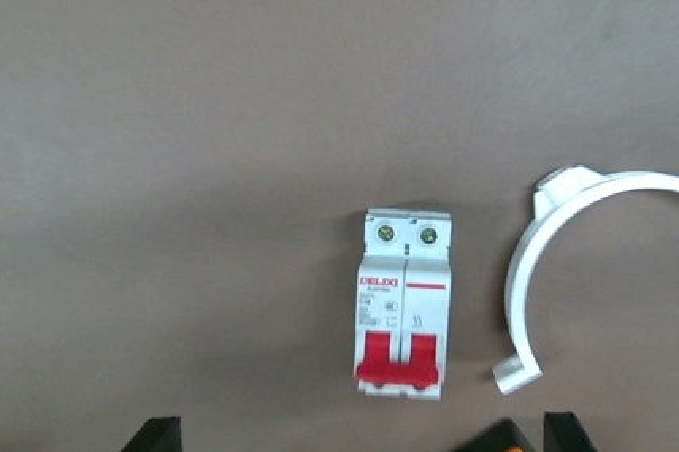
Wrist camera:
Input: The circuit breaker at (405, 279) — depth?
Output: Roughly 23.3 centimeters.
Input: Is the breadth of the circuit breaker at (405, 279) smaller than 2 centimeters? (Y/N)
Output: N.
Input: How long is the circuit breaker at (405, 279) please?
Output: Roughly 7.4 centimeters.
